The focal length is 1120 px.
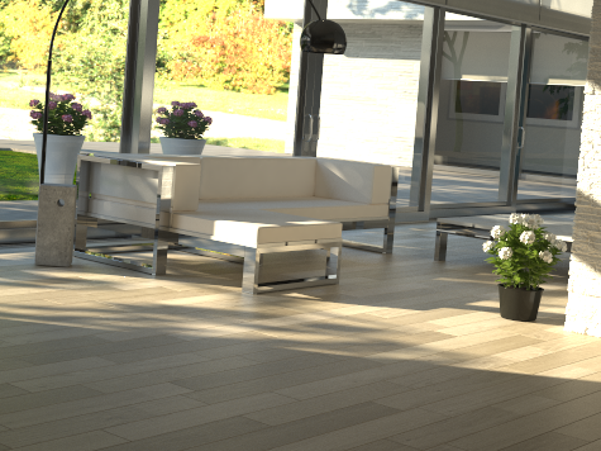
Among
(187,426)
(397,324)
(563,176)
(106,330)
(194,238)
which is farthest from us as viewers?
(563,176)

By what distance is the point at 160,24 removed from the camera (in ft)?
26.1

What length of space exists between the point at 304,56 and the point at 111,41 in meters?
2.01

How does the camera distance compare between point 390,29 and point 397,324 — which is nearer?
point 397,324

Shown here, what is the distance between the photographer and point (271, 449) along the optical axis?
3.49 meters

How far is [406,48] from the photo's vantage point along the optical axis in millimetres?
10380

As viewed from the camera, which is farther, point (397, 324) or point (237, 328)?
point (397, 324)

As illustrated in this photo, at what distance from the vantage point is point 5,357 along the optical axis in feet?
14.3

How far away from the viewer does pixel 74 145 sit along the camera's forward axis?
7.63 meters

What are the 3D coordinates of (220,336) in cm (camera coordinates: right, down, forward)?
(-36, 49, 504)

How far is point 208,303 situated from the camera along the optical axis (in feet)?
19.1

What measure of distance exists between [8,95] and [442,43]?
16.2 ft

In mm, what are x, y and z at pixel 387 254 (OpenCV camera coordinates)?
(641, 206, 8325)

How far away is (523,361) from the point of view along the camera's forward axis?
5023 millimetres

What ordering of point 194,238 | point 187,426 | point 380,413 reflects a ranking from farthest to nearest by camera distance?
point 194,238 > point 380,413 > point 187,426

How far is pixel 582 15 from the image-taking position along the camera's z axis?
1290cm

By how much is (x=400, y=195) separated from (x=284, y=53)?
2186 mm

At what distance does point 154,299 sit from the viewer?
579 centimetres

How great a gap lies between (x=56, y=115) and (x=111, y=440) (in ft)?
14.4

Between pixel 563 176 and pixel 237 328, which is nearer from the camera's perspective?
pixel 237 328

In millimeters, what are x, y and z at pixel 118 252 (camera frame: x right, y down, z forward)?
(-1192, 176, 7328)

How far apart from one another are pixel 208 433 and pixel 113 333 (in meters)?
1.44

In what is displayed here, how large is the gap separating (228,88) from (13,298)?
3490mm
